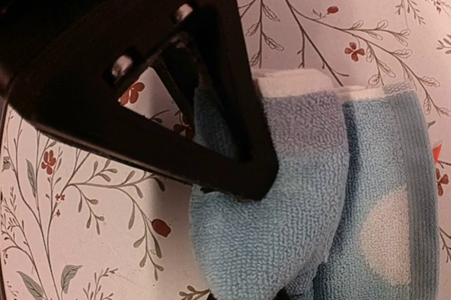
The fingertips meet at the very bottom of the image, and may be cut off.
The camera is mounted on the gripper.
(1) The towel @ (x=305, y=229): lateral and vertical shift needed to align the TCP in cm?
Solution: Pointing the fingers straight at the towel @ (x=305, y=229) calls for a shift of 2 cm to the right and 3 cm up.
